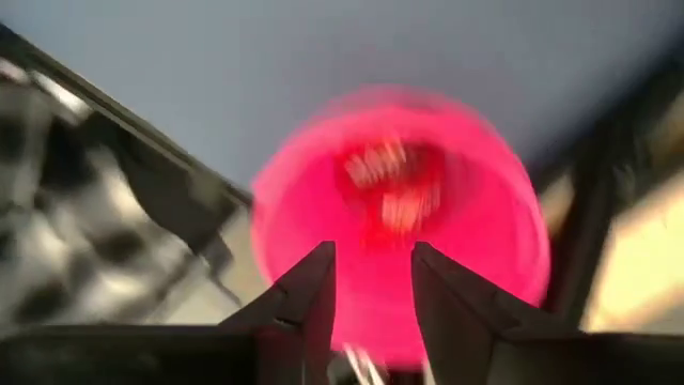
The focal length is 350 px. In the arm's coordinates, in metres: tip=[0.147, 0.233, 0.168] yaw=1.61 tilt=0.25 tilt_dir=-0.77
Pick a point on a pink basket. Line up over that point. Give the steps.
Pink basket: pixel (289, 213)
Spot straight below the gripper: (400, 104)
Offset right in the image ~ -0.054 m
Offset up in the image ~ -0.036 m
Image right, in the arm's axes = (cos(yaw), sin(yaw)) = (cos(1.61), sin(1.61)) = (-0.039, 0.999)
Image up, in the arm's axes = (-sin(yaw), cos(yaw)) = (-0.999, -0.039)
Move = offset right * image right + offset up * image up = -0.054 * (-0.039, 0.999) + (-0.036) * (-0.999, -0.039) = (0.038, -0.053) m
New position = tip + move = (0.147, 0.233) + (0.038, -0.053) = (0.185, 0.180) m
Distance to move = sqrt(0.038**2 + (-0.053)**2) = 0.065 m
Lined up before moving (within 0.02 m)? 0.065 >= 0.02, so no
